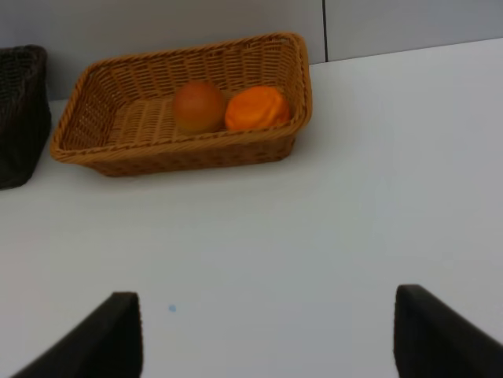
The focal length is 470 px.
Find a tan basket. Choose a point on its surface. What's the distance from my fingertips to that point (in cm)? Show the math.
Where the fingertips would meet: at (270, 314), depth ≈ 12.0 cm
Tan basket: at (181, 153), depth ≈ 51.0 cm
Ahead = object depth - fingertip depth = 51.0 - 12.0 = 39.0 cm
Right of the fingertips ≈ -8.0 cm
Down from the fingertips ≈ -7.3 cm
Distance = √(ahead² + right² + down²) = √(39.0² + (-8.0)² + (-7.3)²) = 40.5 cm
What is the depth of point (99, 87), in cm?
62.8
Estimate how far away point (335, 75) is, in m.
0.637
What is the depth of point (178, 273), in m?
0.460
